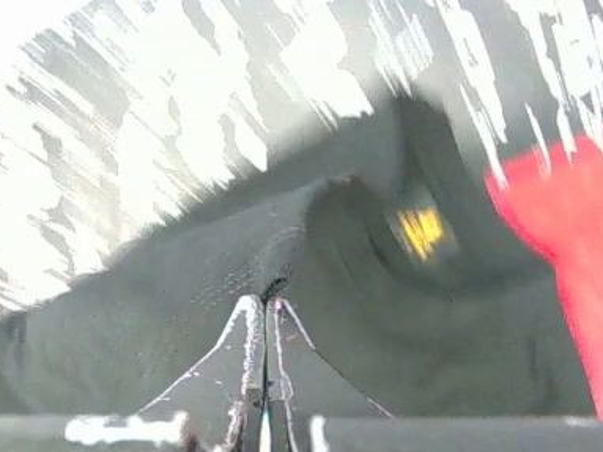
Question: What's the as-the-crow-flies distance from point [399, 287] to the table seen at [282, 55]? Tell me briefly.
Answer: About 9.5 inches.

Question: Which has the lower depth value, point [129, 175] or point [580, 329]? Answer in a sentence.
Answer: Point [580, 329] is nearer.

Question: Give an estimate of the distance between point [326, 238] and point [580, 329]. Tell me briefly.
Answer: Around 7.4 inches, point to point.

